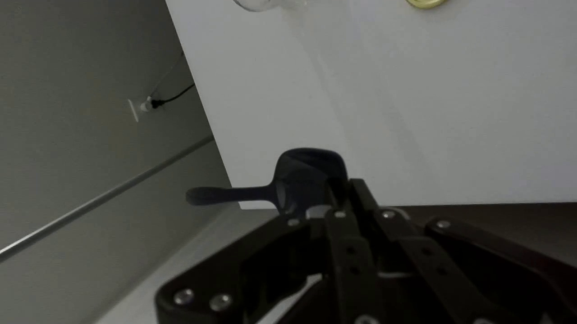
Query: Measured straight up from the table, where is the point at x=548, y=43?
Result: 0.0 cm.
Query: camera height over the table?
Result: 50.9 cm.
